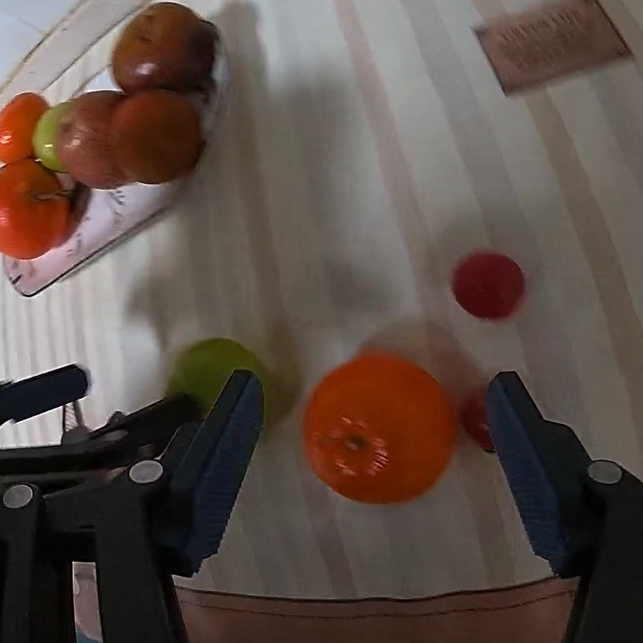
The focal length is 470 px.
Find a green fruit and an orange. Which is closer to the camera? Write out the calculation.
Green fruit: at (47, 127), depth: about 26.5 cm
Orange: at (378, 431), depth: about 16.3 cm
Depths: 16.3 < 26.5
Answer: orange
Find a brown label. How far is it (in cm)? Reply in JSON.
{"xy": [550, 42], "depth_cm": 21.1}
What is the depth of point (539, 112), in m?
0.208
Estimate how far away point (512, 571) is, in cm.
17.3
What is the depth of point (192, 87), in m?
0.252
